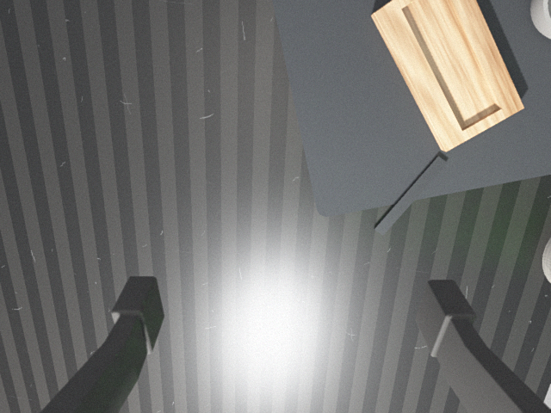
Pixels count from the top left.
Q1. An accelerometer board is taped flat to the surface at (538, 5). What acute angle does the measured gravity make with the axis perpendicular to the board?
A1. 83 degrees

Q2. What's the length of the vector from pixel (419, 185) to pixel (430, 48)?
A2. 116 mm

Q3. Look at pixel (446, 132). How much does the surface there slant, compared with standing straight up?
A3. 90 degrees

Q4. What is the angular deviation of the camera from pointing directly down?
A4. 19 degrees

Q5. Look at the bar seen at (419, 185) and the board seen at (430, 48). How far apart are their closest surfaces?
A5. 6 mm

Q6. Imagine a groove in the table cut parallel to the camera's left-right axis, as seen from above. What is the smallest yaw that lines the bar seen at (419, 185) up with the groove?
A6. 56 degrees

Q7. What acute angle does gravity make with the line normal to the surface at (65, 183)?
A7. 0 degrees

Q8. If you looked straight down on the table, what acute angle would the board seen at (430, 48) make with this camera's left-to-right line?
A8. 57 degrees

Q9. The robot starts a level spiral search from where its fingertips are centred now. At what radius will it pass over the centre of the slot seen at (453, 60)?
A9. 150 mm

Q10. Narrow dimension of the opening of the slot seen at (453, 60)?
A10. 34 mm

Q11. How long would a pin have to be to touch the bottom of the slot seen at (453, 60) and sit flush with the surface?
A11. 7 mm

